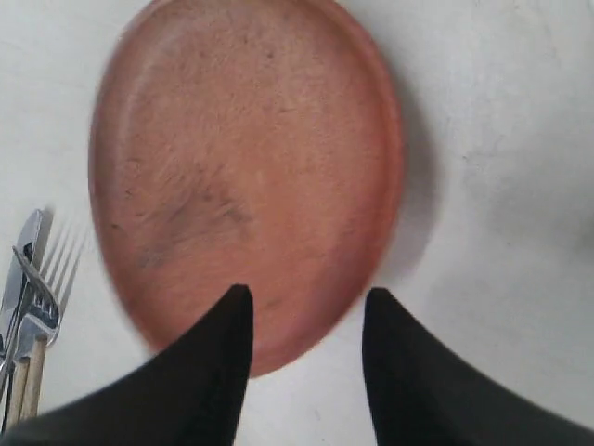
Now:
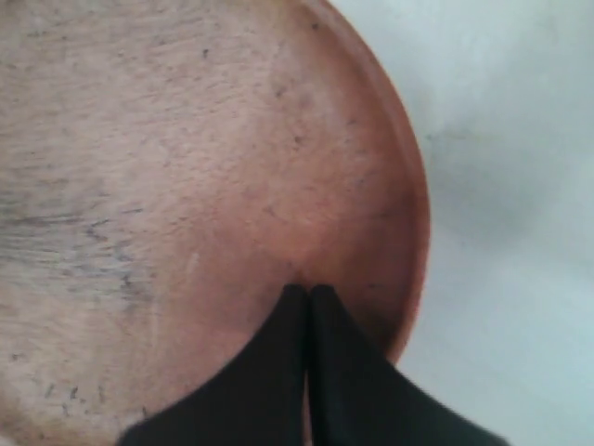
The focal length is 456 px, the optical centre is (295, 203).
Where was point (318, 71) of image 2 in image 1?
[374, 131]
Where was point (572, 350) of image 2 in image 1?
out of view
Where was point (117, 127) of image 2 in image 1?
[254, 182]
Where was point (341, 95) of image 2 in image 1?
[391, 145]
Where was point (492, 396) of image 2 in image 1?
[563, 391]
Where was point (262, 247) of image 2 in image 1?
[347, 257]
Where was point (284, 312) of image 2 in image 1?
on the gripper
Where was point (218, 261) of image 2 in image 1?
[319, 267]
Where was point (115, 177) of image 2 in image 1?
[254, 213]
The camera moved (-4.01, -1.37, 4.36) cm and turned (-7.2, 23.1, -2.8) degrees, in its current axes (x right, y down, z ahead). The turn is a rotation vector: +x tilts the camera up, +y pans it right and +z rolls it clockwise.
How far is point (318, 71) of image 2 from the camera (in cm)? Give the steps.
Same point in image 1: (374, 131)
Lens distortion: small
Without the rotation = (374, 131) rotated by (7.2, -23.1, 2.8) degrees = (192, 68)
Parallax in x = 192 - 318 = -126 px
Pixels from centre = 192 - 295 = -103 px
Depth = (focal length × move right - pixels from centre × move ahead) / parallax = (456 × (-4.01) - (-103) × 4.36) / (-126) = (-1828.56 - (-449.08)) / (-126) = -1379.48 / (-126) = 10.9 cm
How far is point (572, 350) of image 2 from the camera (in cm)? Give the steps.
Same point in image 1: out of view, so can't triangulate
Depth ≈ 13.2 cm
